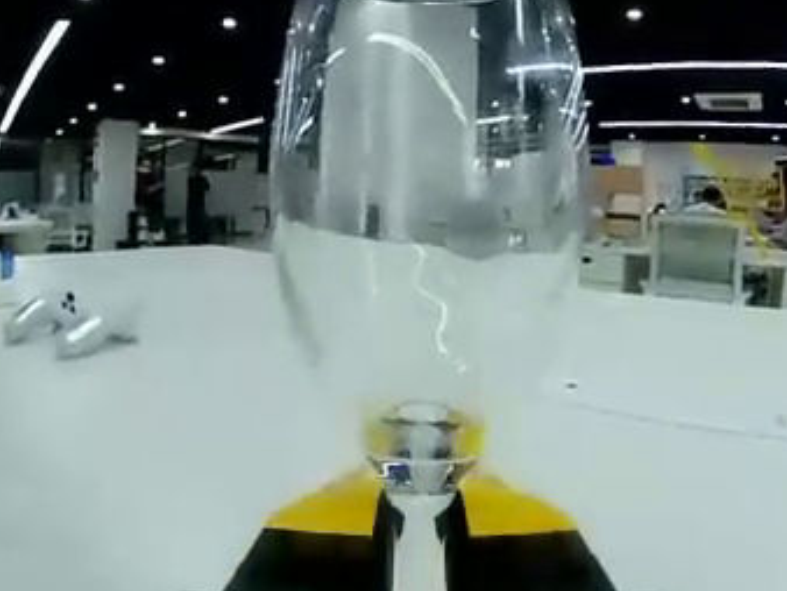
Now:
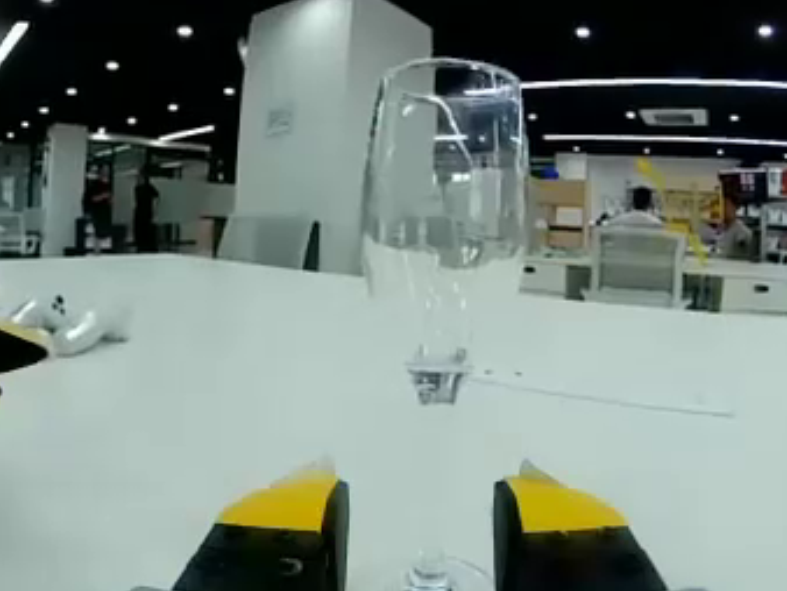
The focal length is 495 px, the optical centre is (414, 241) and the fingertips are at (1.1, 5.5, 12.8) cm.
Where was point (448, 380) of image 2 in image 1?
[420, 472]
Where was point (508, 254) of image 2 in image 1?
[554, 247]
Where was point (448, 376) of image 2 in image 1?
[419, 469]
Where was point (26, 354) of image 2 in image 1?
out of view
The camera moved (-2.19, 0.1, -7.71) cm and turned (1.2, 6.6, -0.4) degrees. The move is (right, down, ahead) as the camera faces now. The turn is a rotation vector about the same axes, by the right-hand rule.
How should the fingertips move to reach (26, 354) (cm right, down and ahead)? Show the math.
Same point in image 1: out of view, so can't triangulate
Depth ≈ 21.8 cm
Right of the camera ≈ -22.6 cm
Down from the camera ≈ 6.6 cm
Offset = (right, down, depth) - fingertips = (-22.6, 6.6, 21.8) - (1.1, 5.5, 12.8) = (-23.7, 1.1, 9.0) cm
If I closed now, would that point be between the fingertips? no
